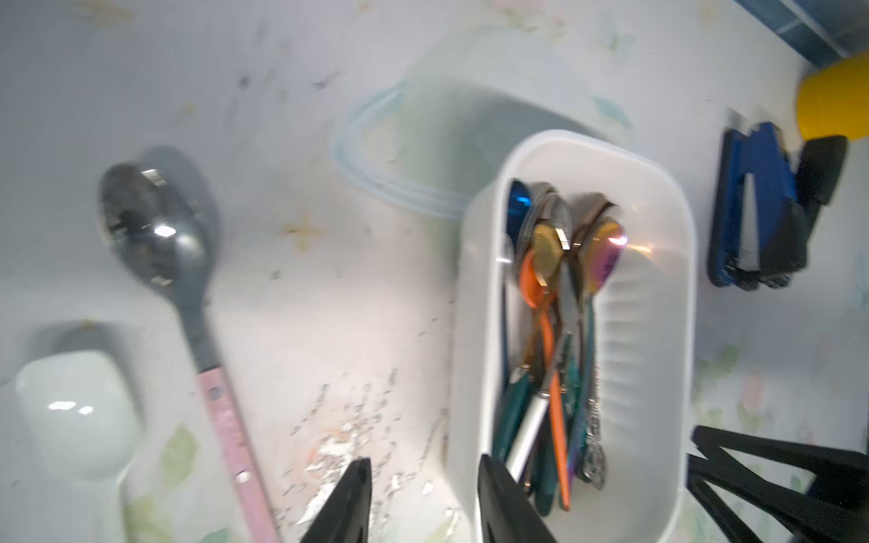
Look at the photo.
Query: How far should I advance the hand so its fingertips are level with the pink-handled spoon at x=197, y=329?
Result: ~7.6 centimeters
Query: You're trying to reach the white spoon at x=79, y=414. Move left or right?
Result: Left
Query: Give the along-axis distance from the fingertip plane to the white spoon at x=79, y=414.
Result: ~3.9 centimeters
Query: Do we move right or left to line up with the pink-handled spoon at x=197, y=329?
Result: Left
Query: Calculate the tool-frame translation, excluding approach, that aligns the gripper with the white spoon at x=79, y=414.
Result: Left by 16.1 centimeters and down by 2.4 centimeters
